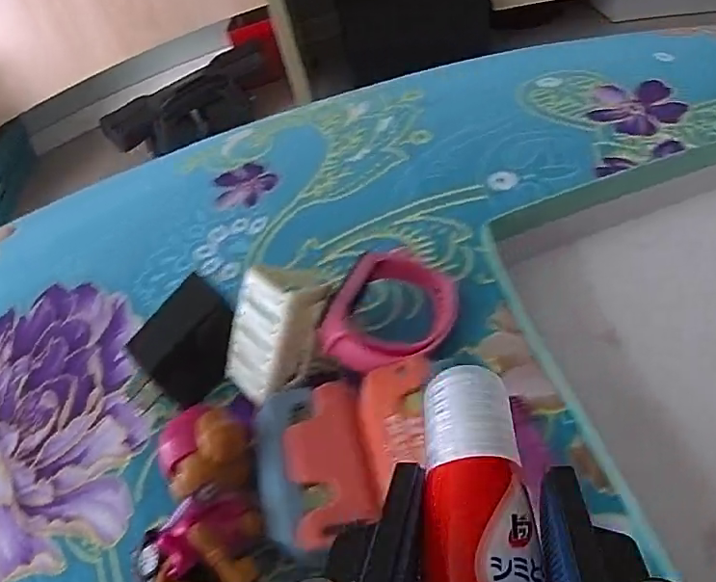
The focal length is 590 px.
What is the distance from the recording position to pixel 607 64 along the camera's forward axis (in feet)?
1.173

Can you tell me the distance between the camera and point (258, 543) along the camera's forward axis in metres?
0.206

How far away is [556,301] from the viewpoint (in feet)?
0.811

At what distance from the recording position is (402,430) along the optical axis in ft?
0.693

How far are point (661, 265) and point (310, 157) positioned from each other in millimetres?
217

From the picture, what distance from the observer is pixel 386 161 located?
1.119 ft

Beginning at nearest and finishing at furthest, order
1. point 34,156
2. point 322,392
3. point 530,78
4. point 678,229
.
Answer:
1. point 322,392
2. point 678,229
3. point 530,78
4. point 34,156

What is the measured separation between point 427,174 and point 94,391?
0.710 ft

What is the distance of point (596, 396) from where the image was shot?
8.35 inches

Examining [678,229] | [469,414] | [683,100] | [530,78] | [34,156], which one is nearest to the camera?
[469,414]

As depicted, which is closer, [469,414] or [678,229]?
[469,414]

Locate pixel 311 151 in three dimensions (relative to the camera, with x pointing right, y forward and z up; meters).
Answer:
(-0.031, 0.366, 0.087)

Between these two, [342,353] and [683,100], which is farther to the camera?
[683,100]

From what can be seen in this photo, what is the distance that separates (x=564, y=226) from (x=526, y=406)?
90 mm

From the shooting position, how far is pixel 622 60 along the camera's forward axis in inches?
14.11

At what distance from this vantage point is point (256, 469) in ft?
0.714

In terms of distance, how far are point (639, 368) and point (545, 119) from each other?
18.0 cm

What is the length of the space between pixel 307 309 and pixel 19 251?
1.006 ft

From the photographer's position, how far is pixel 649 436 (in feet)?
0.637

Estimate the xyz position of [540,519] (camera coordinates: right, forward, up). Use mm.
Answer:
(34, 104, -44)

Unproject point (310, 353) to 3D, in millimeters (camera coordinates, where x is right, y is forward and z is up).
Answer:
(-20, 242, -25)

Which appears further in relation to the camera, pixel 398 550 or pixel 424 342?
pixel 424 342

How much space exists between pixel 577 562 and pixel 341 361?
0.178m
